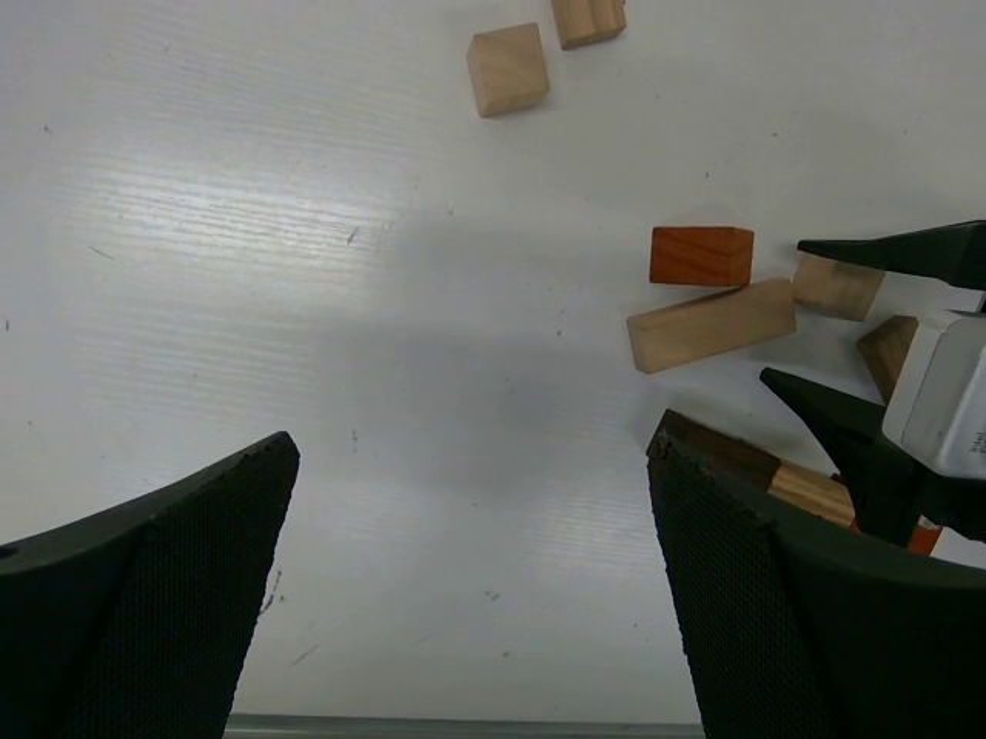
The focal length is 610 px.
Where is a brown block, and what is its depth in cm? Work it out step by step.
Location: (714, 257)
Edge pixels: (650, 256), (751, 256)
Span in the image = 751 - 650 = 101 px
Physical span ≈ 5.3 cm
Depth = focal length × physical span / span in the image = 610 × 5.3 / 101 = 32.0 cm
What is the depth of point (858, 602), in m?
0.064
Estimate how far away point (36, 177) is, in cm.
27.1
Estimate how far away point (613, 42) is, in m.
0.298
